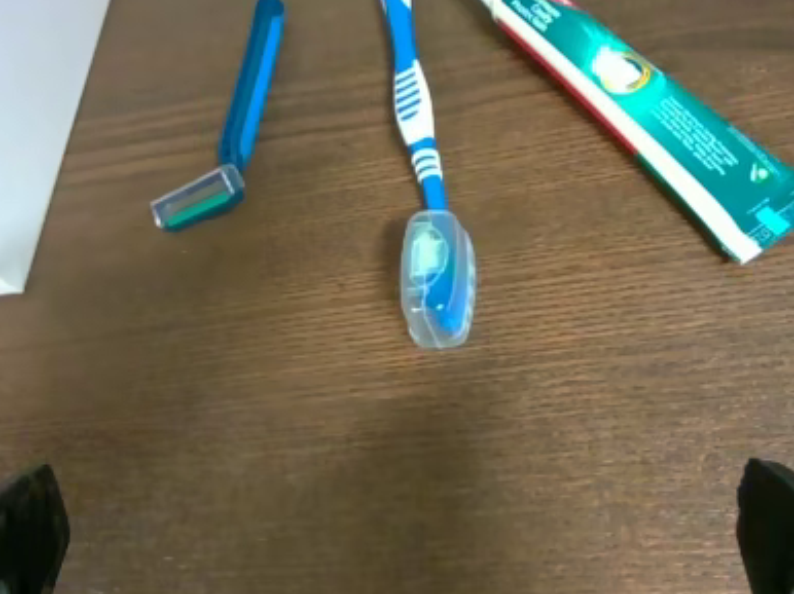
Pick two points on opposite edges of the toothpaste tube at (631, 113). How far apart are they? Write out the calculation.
Actual size ≈ 12.5 cm
Endpoints: (490, 10), (791, 230)
Size in pixels = √((791 - 490)² + (230 - 10)²) = 373 px
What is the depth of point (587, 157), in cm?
22.1
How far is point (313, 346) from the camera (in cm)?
20.7
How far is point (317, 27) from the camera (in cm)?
28.3
